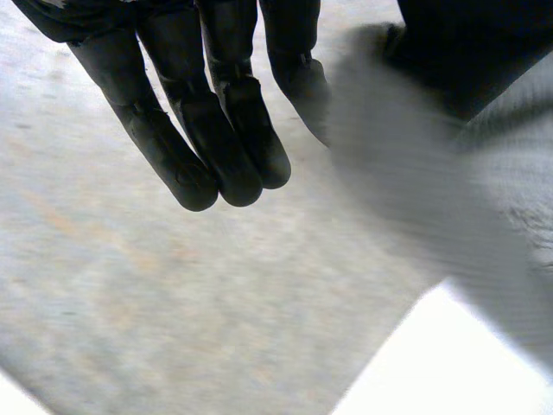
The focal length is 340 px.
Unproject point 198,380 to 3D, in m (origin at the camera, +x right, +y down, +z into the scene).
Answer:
(-0.140, 0.303, 0.598)

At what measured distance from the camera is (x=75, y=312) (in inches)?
23.02

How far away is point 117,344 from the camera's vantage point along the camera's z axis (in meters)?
0.591

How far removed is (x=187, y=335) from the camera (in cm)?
59.9

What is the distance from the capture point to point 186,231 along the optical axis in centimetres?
60.3

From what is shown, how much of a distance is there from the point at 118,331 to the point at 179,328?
0.105 metres

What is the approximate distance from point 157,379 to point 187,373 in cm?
5.3

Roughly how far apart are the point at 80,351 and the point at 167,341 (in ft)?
0.490

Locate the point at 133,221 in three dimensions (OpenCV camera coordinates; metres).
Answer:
(-0.253, 0.020, 0.594)

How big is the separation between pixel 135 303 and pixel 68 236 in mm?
163

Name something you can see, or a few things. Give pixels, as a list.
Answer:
- towel (405, 190)

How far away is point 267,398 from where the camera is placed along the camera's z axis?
2.012 feet

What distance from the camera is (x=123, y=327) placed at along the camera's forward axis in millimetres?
591

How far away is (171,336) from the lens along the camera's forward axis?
596mm

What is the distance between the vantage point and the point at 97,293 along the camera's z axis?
1.927 feet
